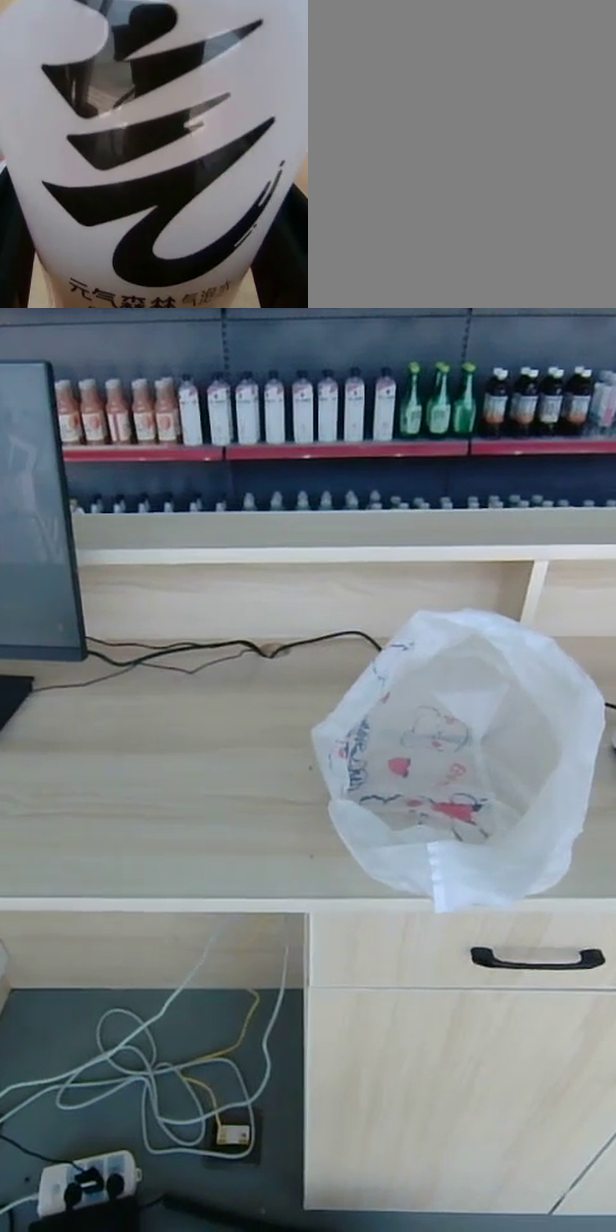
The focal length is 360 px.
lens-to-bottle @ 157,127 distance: 61 mm
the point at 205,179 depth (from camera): 67 mm
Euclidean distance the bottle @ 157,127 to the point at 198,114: 7 mm
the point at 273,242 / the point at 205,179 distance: 35 mm
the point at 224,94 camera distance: 62 mm
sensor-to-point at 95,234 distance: 72 mm
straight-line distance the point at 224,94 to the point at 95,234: 37 mm
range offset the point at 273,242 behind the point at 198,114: 29 mm
